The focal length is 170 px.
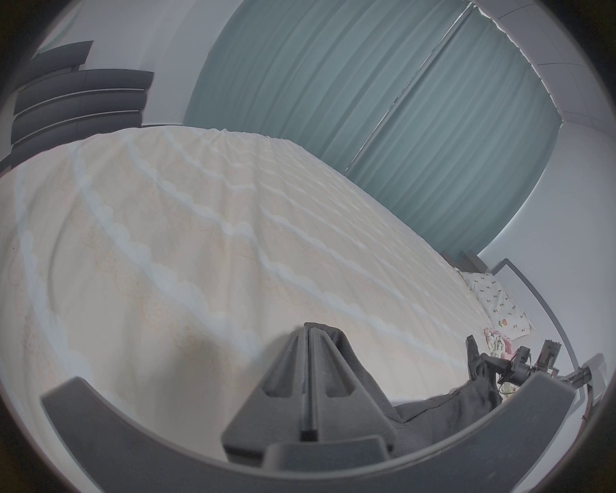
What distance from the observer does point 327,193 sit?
42.1cm

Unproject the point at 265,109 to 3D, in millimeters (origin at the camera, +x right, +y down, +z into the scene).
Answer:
(-337, -1115, 1099)

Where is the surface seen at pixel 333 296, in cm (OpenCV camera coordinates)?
(2.7, 4.9, 15.8)

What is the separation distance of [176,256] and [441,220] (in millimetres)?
1740

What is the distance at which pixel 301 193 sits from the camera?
0.32 m

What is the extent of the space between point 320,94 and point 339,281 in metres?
1.40

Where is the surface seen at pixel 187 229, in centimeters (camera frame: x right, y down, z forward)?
(-10.1, -1.5, 12.3)

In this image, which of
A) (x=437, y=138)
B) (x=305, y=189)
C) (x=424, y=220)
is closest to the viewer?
(x=305, y=189)

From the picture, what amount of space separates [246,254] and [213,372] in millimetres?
90

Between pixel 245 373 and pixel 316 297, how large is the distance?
87mm

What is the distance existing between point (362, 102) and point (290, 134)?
59.5 cm

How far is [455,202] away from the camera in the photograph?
1.11m

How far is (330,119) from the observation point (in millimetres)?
1046

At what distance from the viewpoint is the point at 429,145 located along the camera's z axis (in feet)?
3.12

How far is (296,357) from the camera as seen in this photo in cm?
6.8

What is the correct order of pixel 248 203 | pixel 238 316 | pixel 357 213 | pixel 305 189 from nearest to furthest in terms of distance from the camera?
1. pixel 238 316
2. pixel 248 203
3. pixel 305 189
4. pixel 357 213

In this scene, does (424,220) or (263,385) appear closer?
(263,385)

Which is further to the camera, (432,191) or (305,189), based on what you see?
(432,191)

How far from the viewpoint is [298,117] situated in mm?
1082

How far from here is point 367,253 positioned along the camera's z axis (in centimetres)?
27.7

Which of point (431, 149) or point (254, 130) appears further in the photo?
point (254, 130)

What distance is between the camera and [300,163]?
54.1 centimetres
